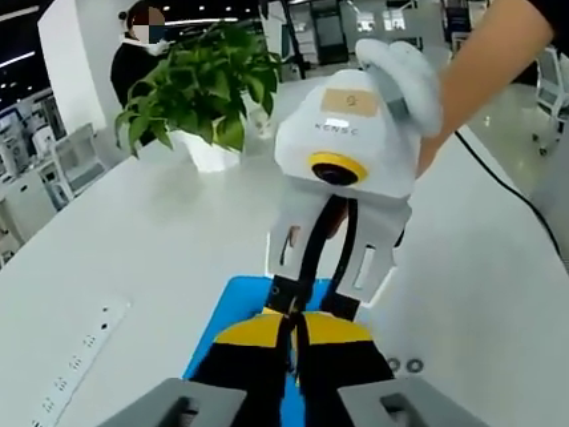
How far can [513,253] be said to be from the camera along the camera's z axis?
25.7cm

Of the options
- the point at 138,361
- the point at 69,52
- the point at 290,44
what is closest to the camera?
the point at 138,361

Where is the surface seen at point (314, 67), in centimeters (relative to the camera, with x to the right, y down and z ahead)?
(62.2, -304.1, 527.8)

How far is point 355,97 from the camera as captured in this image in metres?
0.111

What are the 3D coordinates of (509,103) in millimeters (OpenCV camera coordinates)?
(3279, -1509, 2854)

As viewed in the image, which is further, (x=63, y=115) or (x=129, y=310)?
(x=63, y=115)

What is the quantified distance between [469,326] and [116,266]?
508mm

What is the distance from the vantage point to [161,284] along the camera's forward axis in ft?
1.202

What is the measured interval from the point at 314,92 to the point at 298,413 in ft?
0.777

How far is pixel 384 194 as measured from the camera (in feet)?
0.457

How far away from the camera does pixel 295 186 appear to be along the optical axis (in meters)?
0.177

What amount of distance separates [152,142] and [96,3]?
2499mm

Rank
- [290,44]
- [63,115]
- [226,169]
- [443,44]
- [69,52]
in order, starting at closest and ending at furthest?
1. [226,169]
2. [290,44]
3. [69,52]
4. [63,115]
5. [443,44]

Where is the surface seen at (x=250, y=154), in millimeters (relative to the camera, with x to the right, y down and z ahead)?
(-86, -146, 693)

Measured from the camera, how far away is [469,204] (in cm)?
35.2

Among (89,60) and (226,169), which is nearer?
(226,169)

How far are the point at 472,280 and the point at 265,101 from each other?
1.754 feet

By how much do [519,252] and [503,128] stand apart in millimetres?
3111

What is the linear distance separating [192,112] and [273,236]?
1.331 ft

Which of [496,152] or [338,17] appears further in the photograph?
[338,17]

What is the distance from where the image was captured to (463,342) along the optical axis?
20.3cm

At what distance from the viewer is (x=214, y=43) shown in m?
0.511

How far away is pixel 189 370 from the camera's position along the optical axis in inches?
7.74
